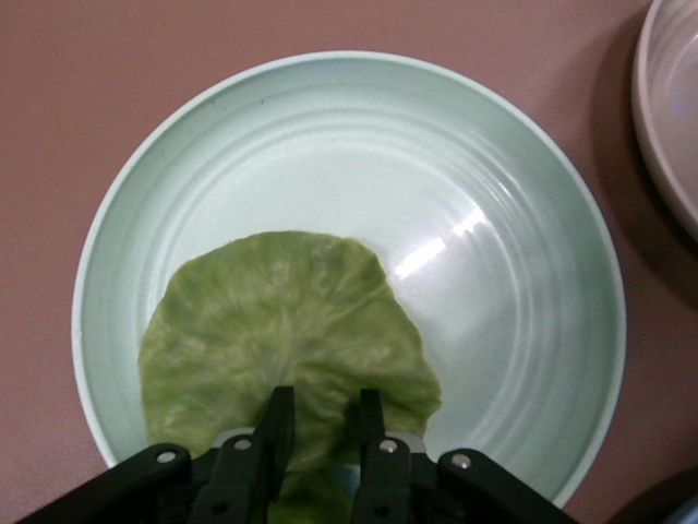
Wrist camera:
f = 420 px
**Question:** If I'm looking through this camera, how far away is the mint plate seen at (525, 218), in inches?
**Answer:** The mint plate seen at (525, 218) sits about 7.0 in away.

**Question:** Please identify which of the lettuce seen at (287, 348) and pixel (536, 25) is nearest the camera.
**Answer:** the lettuce seen at (287, 348)

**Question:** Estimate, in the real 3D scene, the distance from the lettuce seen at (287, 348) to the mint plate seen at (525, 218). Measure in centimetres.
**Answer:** Close to 11.1 cm.

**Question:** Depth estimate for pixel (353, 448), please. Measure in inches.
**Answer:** It's about 5.7 in away.

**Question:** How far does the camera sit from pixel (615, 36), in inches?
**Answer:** It's 8.3 in away.

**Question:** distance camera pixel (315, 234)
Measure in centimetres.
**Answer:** Depth: 16.6 cm.

